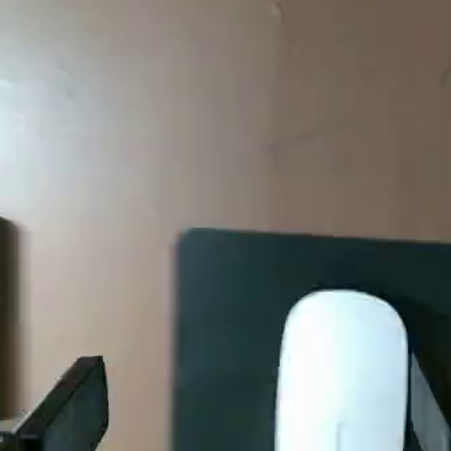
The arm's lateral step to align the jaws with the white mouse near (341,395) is 1.2 inches right.
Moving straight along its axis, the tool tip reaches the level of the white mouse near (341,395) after 2.8 inches.
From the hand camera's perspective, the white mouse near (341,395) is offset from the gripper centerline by 2.1 inches down.
